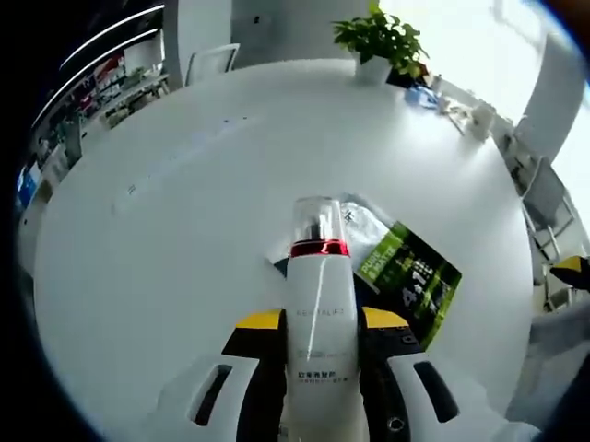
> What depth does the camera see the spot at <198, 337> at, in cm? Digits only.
11.4
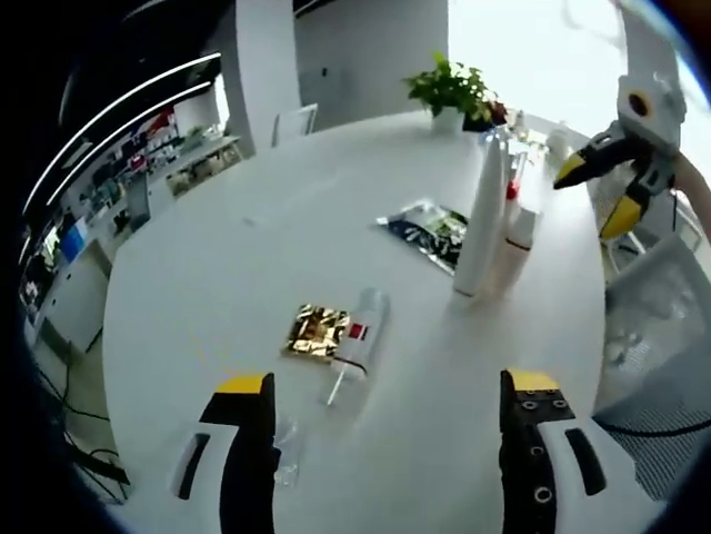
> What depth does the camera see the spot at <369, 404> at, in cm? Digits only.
18.1
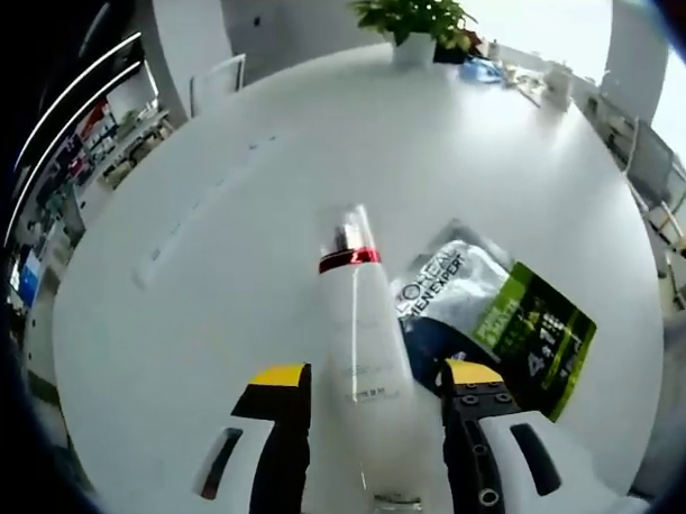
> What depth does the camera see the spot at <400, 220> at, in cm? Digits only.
19.3
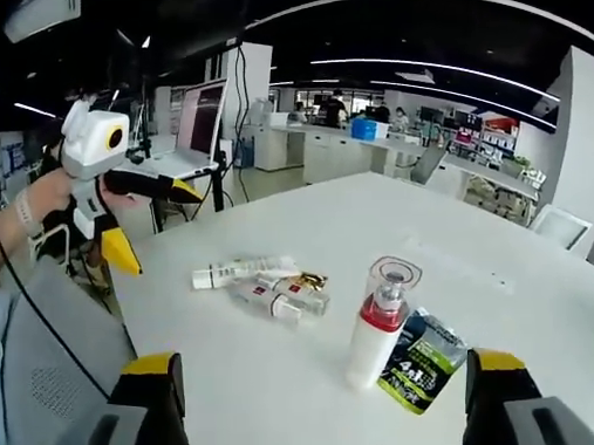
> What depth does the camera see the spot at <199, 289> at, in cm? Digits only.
38.7
